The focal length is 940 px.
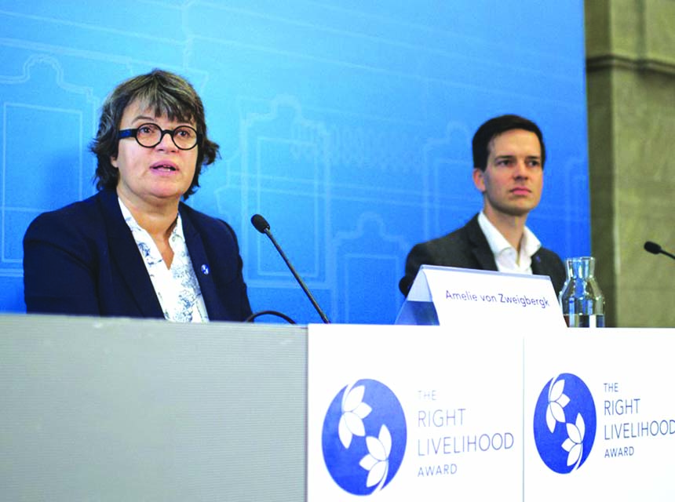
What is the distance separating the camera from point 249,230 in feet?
10.4

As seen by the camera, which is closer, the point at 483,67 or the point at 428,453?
the point at 428,453

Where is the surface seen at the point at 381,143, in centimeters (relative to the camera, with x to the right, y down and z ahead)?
(17, -41, 359)

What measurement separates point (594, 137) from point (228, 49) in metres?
2.38

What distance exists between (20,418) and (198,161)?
1.58 m

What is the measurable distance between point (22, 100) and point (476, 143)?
5.89 ft

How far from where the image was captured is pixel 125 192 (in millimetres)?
2523

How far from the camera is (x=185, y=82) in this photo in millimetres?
2590

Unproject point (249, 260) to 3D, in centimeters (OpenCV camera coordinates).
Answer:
(-30, 3, 317)

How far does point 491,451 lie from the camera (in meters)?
1.67

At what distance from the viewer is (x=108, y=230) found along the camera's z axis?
2.38 meters

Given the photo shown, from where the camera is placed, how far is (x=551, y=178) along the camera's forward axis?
13.9 ft

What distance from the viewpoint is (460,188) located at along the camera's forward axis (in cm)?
389

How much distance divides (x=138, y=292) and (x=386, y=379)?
0.97 meters

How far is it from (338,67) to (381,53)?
0.22 metres

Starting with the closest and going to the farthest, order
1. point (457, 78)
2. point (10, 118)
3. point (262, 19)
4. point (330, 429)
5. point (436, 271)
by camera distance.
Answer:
1. point (330, 429)
2. point (436, 271)
3. point (10, 118)
4. point (262, 19)
5. point (457, 78)

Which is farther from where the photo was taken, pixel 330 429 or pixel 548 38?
pixel 548 38

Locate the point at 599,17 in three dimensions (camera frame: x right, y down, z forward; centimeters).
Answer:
(136, -122, 488)

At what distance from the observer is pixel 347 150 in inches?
137

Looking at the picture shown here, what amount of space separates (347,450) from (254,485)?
0.17 metres

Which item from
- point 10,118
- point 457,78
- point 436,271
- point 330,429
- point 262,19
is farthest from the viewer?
point 457,78

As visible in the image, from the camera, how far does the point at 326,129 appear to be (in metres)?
3.42
